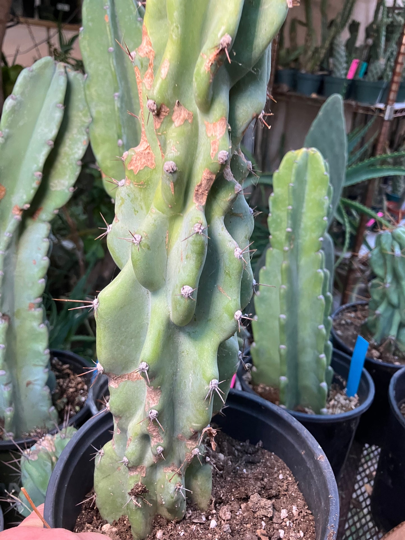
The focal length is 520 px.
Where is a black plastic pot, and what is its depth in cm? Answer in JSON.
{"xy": [335, 423], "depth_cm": 57.7}
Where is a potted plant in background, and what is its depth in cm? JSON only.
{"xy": [301, 313], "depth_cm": 62.6}
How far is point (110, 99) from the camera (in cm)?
60.6
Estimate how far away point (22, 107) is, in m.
0.57
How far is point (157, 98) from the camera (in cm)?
35.9
